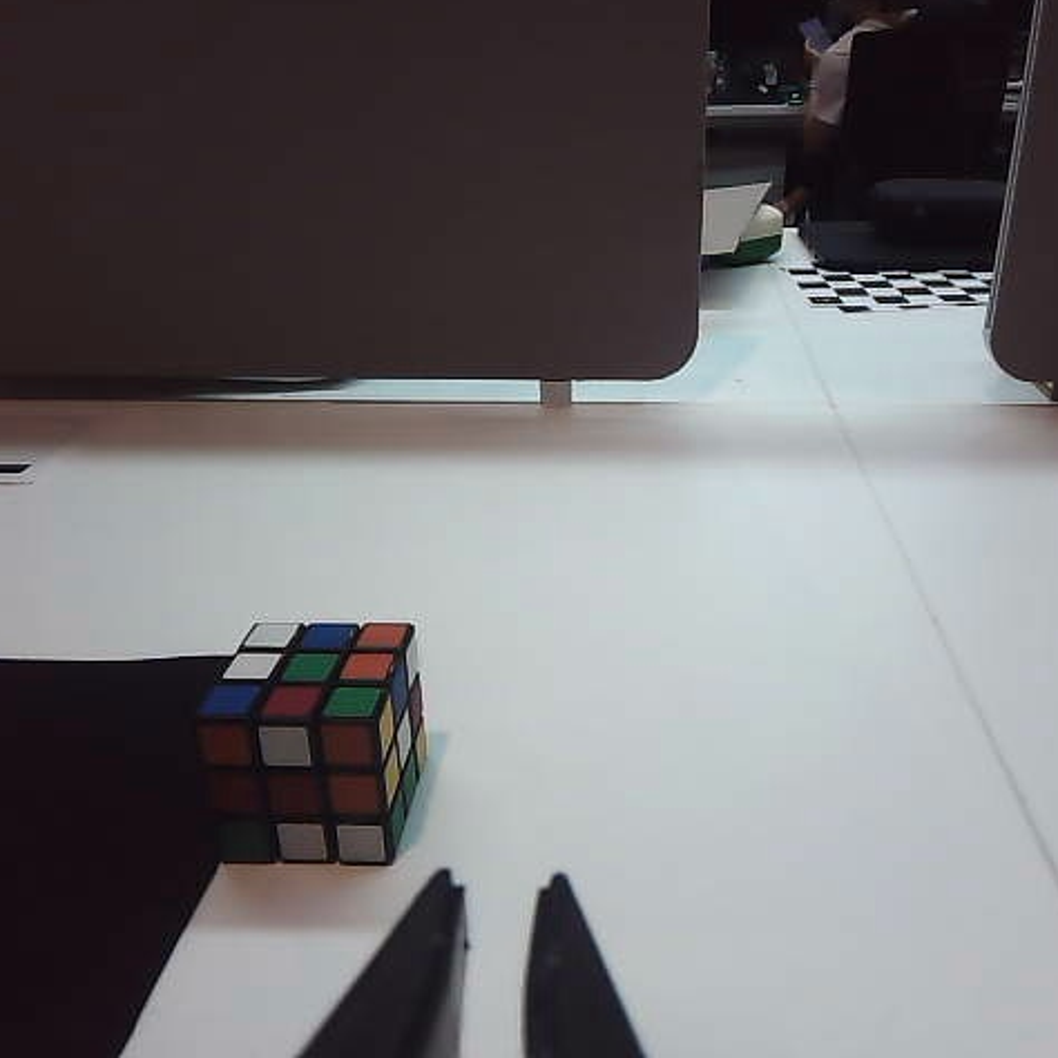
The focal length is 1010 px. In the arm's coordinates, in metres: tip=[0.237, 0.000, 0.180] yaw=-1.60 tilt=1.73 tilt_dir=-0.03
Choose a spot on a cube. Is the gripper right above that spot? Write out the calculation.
Cube: at (313, 746)
Going straight down, the gripper lands: below the picture
Gap right in the picture ≈ -0.083 m
Gap up in the picture ≈ 0.184 m
Picture right, in the arm's axes = (cos(yaw), sin(yaw)) = (cos(-1.60), sin(-1.60)) = (-0.029, -1.000)
Picture up, in the arm's axes = (-sin(yaw), cos(yaw)) = (1.000, -0.029)
Move = gap right * picture right + gap up * picture up = -0.083 * (-0.029, -1.000) + 0.184 * (1.000, -0.029) = (0.186, 0.078) m
New position = tip + move = (0.237, 0.000) + (0.186, 0.078) = (0.423, 0.078) m
Distance to move = sqrt(0.186^2 + 0.078^2) = 0.202 m
Lined up (within 0.02 m)? 0.202 >= 0.02, so no
